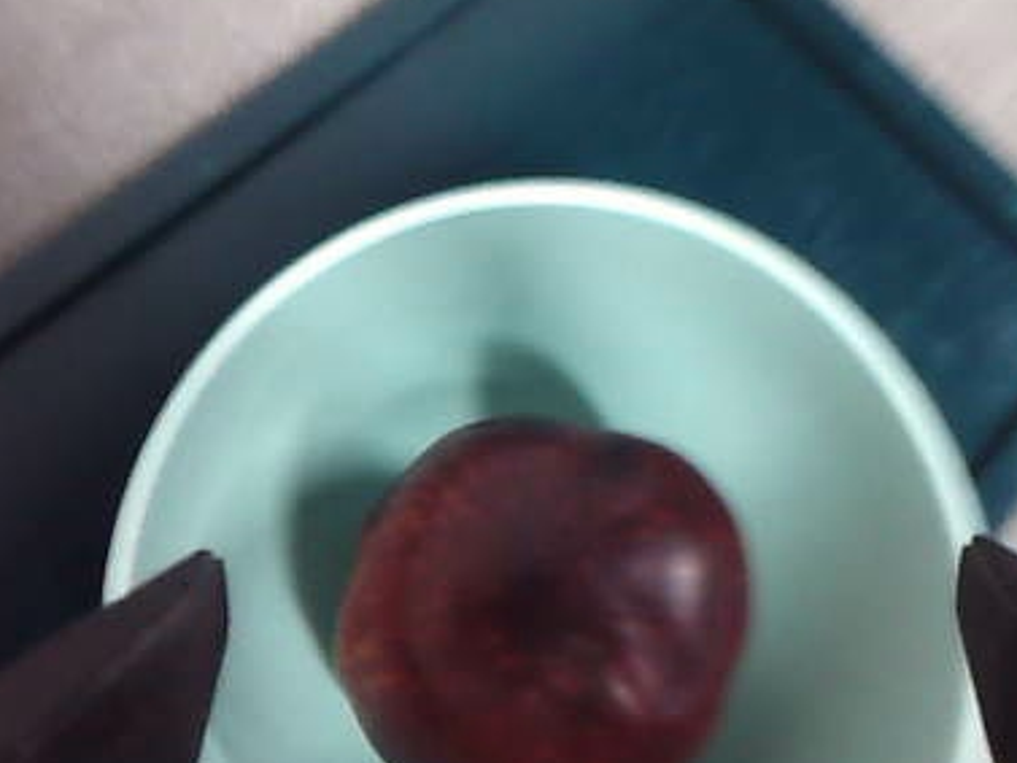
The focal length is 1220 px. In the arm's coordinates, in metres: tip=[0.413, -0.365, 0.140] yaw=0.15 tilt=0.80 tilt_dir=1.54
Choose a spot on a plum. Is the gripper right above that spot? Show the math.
Plum: pixel (546, 621)
Spot straight below the gripper: (536, 655)
Gap right in the image ≈ 0.002 m
Gap up in the image ≈ 0.004 m
Image right, in the arm's axes = (cos(yaw), sin(yaw)) = (cos(0.15), sin(0.15)) = (0.989, 0.149)
Image up, in the arm's axes = (-sin(yaw), cos(yaw)) = (-0.149, 0.989)
Move = gap right × image right + gap up × image up = 0.002 × (0.989, 0.149) + 0.004 × (-0.149, 0.989) = (0.001, 0.004) m
New position = tip + move = (0.413, -0.365) + (0.001, 0.004) = (0.414, -0.361) m
Distance to move = √(0.001² + 0.004²) = 0.004 m
Lined up (within 0.02 m)? 0.004 < 0.02, so yes
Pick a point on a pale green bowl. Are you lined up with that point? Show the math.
Pale green bowl: pixel (826, 419)
Spot straight below the gripper: (536, 655)
Gap right in the image ≈ 0.051 m
Gap up in the image ≈ 0.041 m
Image right, in the arm's axes = (cos(yaw), sin(yaw)) = (cos(0.15), sin(0.15)) = (0.989, 0.149)
Image up, in the arm's axes = (-sin(yaw), cos(yaw)) = (-0.149, 0.989)
Move = gap right × image right + gap up × image up = 0.051 × (0.989, 0.149) + 0.041 × (-0.149, 0.989) = (0.044, 0.048) m
New position = tip + move = (0.413, -0.365) + (0.044, 0.048) = (0.457, -0.317) m
Distance to move = √(0.044² + 0.048²) = 0.065 m
Lined up (within 0.02 m)? 0.065 ≥ 0.02, so no
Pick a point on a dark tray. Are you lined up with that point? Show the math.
Dark tray: pixel (794, 133)
Spot straight below the gripper: (536, 655)
Gap right in the image ≈ 0.062 m
Gap up in the image ≈ 0.119 m
Image right, in the arm's axes = (cos(yaw), sin(yaw)) = (cos(0.15), sin(0.15)) = (0.989, 0.149)
Image up, in the arm's axes = (-sin(yaw), cos(yaw)) = (-0.149, 0.989)
Move = gap right × image right + gap up × image up = 0.062 × (0.989, 0.149) + 0.119 × (-0.149, 0.989) = (0.044, 0.127) m
New position = tip + move = (0.413, -0.365) + (0.044, 0.127) = (0.457, -0.238) m
Distance to move = √(0.044² + 0.127²) = 0.134 m
Lined up (within 0.02 m)? 0.134 ≥ 0.02, so no
